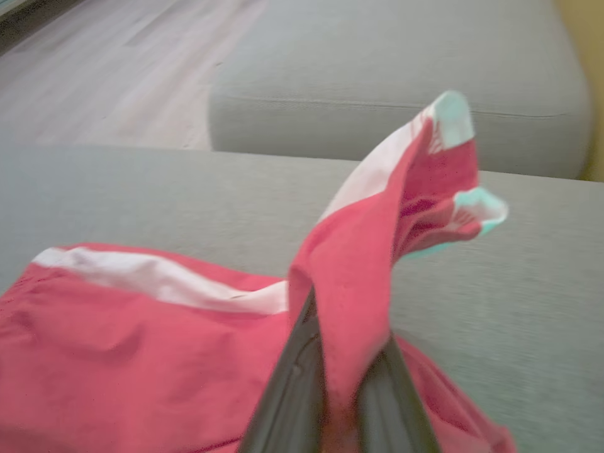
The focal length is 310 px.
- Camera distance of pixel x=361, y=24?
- approximately 49.8 cm
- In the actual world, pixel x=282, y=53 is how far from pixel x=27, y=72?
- approximately 194.5 cm
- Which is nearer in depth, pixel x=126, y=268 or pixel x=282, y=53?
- pixel x=126, y=268
